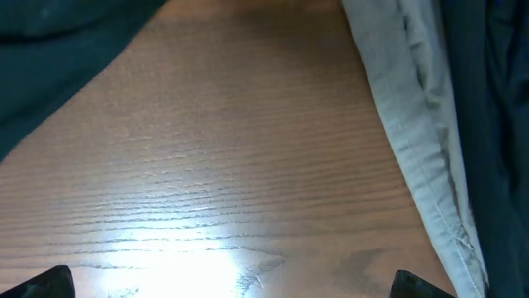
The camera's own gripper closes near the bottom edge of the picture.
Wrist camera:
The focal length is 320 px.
What is the distance between the camera and the white garment at pixel (396, 25)? Use m. Tell me briefly. Approximately 0.215 m.
The gripper needs to line up with the white garment at pixel (396, 25); what side-to-side move does that take? Use m. Tell me briefly. Estimate: 0.110 m to the right.
Tell me which way, left or right, the TCP should go for the dark garment at pixel (11, 53). Tell me briefly. Left, no doubt.
Approach-axis distance from fingertips to the dark garment at pixel (11, 53), please. Use m. Tell me briefly. Approximately 0.163 m.
